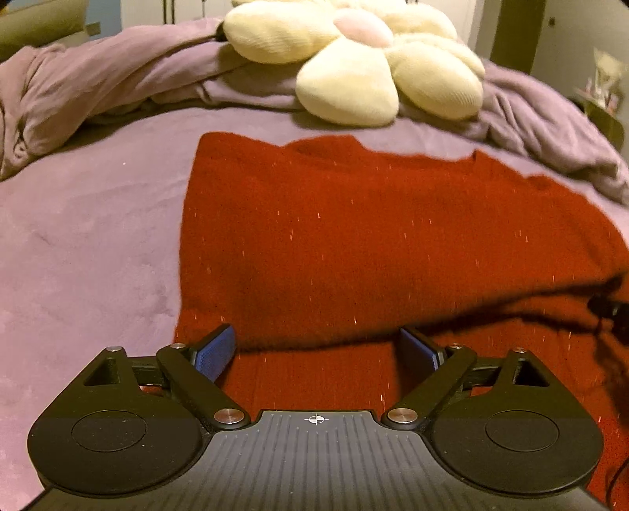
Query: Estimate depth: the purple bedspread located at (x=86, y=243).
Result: 21.1 cm
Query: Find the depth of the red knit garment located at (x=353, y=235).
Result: 18.2 cm
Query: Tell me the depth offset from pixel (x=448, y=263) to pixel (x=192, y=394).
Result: -9.7 cm
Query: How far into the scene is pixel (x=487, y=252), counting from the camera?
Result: 17.5 cm
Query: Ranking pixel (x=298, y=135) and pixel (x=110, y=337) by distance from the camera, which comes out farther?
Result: pixel (x=298, y=135)
